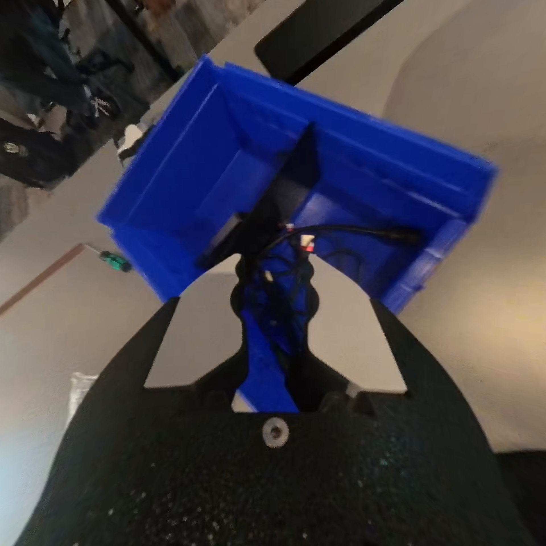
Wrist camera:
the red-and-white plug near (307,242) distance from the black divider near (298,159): 8.6 centimeters
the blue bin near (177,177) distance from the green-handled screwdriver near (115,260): 17.4 centimeters
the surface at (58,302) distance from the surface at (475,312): 61.2 centimeters
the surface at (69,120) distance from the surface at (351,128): 254.0 centimeters
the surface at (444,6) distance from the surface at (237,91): 25.6 centimeters
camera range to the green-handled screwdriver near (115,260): 35.6 centimeters
